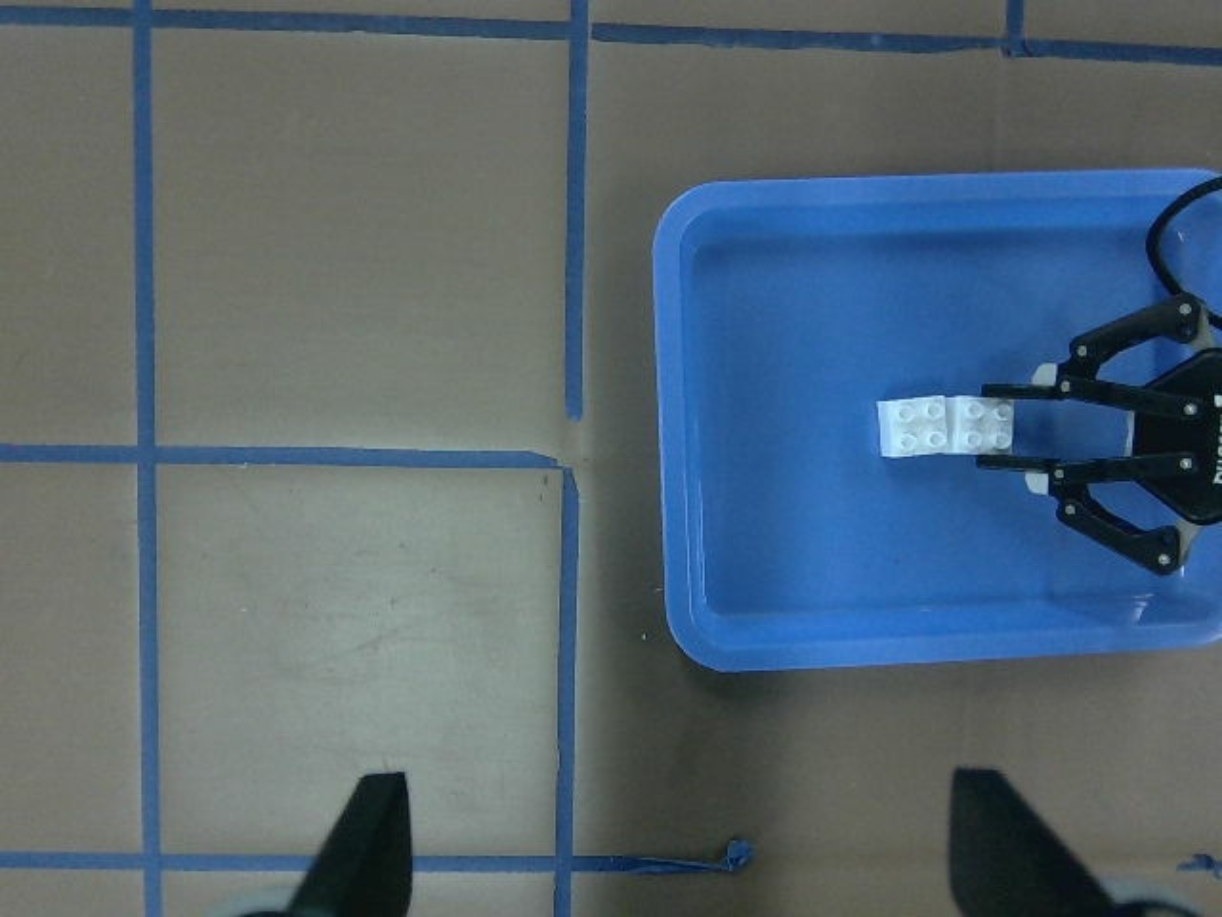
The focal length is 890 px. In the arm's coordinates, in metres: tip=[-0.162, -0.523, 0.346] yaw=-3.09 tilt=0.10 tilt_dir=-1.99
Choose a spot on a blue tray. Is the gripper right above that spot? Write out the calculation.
Blue tray: at (821, 297)
Where the gripper would land: (616, 546)
Offset right in the picture ≈ 0.121 m
Offset up in the picture ≈ 0.141 m
Picture right, in the arm's axes = (cos(yaw), sin(yaw)) = (cos(-3.09), sin(-3.09)) = (-0.999, -0.052)
Picture up, in the arm's axes = (-sin(yaw), cos(yaw)) = (0.052, -0.999)
Move = offset right × picture right + offset up × picture up = 0.121 × (-0.999, -0.052) + 0.141 × (0.052, -0.999) = (-0.114, -0.147) m
Target = tip + move = (-0.162, -0.523) + (-0.114, -0.147) = (-0.276, -0.670) m
Length of the move = √((-0.114)² + (-0.147)²) = 0.186 m
Lined up (within 0.02 m)? 0.186 ≥ 0.02, so no
